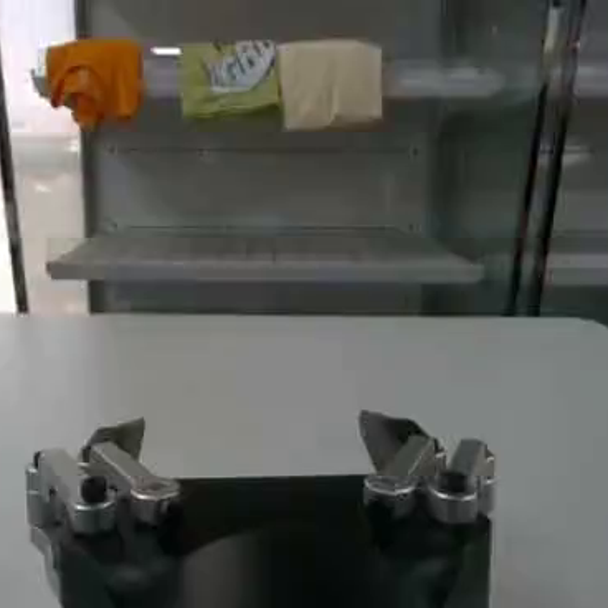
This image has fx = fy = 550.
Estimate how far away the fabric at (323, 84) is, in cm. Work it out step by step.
Physical size ~ 18.5 cm
Edge pixels: (282, 87), (381, 80)
Apparent size = sqrt((381 - 282)**2 + (87 - 80)**2) = 99 px
Depth = focal length * physical size / apparent size = 550 * 18.5 / 99 = 102.8 cm
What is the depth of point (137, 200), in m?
1.463
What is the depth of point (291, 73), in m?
1.016
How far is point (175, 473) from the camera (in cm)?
31.7
